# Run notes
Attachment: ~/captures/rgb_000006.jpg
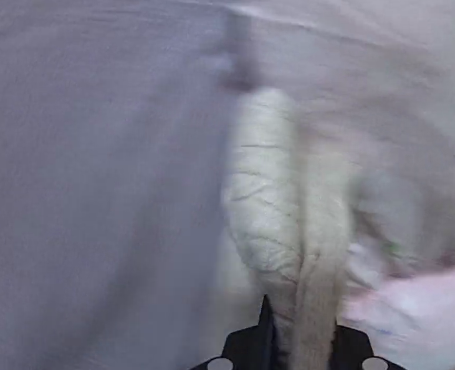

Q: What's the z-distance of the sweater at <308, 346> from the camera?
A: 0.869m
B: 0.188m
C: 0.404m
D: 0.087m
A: D: 0.087m
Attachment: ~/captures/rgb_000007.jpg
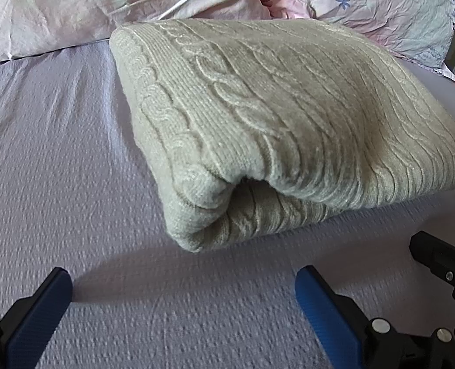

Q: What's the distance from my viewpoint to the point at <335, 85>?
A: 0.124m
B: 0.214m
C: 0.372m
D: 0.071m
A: A: 0.124m
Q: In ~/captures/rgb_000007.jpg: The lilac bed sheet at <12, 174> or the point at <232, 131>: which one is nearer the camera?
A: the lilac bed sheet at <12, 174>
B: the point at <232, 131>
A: B: the point at <232, 131>
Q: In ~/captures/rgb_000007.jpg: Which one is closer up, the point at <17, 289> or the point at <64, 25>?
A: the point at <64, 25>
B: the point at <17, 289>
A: B: the point at <17, 289>
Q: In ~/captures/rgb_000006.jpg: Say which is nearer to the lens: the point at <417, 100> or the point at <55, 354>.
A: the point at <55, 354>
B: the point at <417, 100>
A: A: the point at <55, 354>
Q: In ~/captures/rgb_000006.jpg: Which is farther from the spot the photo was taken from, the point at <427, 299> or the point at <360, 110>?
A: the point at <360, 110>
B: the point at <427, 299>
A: B: the point at <427, 299>
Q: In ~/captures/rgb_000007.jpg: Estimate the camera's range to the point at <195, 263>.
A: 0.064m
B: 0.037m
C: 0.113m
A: C: 0.113m
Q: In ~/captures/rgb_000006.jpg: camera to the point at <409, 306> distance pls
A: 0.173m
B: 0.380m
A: B: 0.380m
